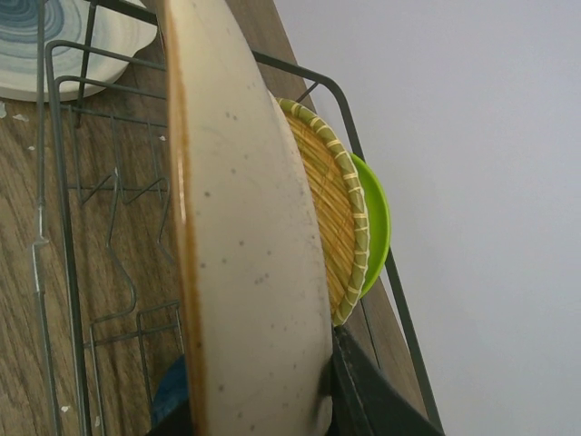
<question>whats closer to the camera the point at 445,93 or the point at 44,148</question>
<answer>The point at 44,148.</answer>
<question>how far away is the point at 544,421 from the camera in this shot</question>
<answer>15.0 inches.</answer>
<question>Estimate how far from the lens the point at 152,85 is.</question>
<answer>13.6 inches.</answer>
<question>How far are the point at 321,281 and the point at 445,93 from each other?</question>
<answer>15.0 inches.</answer>
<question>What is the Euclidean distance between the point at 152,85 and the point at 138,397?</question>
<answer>10.8 inches.</answer>
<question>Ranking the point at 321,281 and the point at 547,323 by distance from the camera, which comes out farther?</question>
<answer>The point at 547,323.</answer>
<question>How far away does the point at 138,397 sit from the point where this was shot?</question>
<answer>9.9 inches.</answer>
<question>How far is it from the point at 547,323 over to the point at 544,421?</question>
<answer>4.5 inches.</answer>
